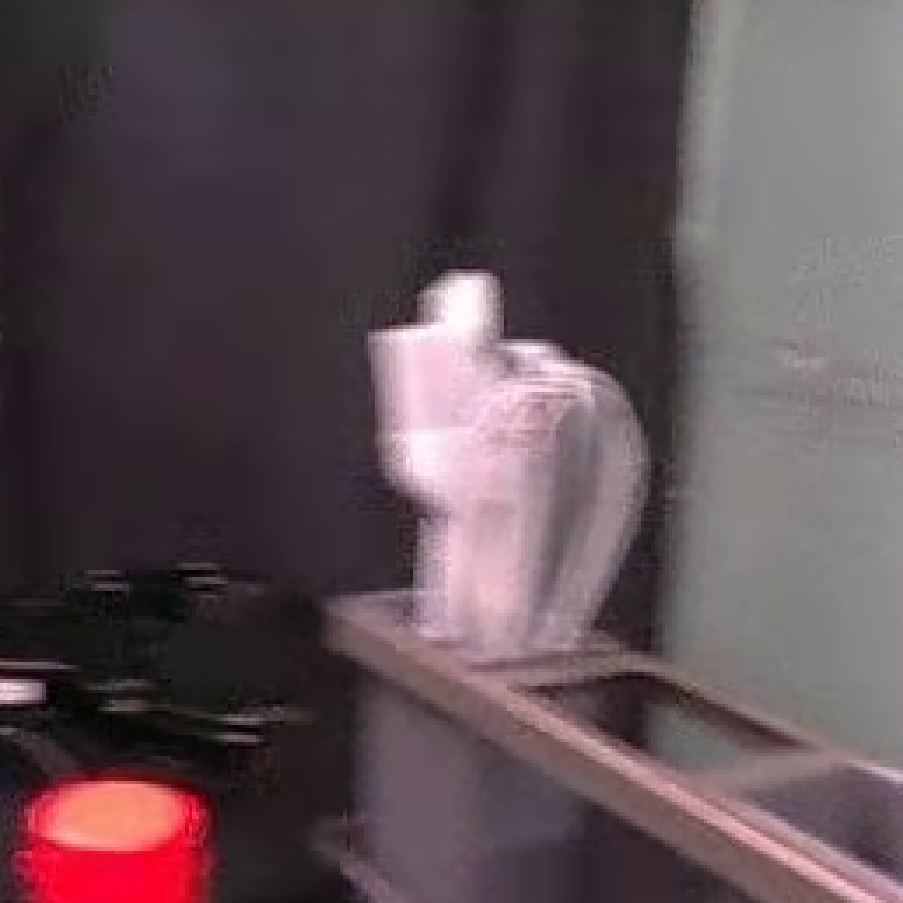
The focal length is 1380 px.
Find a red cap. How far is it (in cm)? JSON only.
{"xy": [117, 845], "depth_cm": 24.8}
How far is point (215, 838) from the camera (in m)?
0.622
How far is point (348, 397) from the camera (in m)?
1.012
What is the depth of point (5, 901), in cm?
55.8
